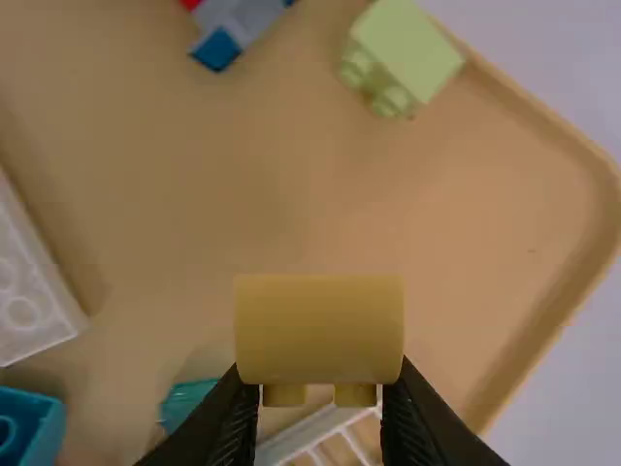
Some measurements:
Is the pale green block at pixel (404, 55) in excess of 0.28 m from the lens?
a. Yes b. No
b

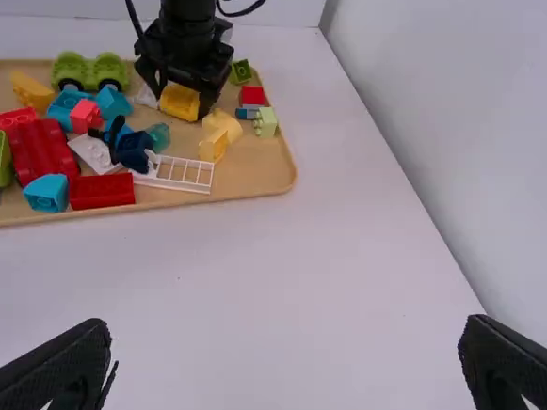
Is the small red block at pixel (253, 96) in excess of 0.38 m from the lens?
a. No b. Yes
b

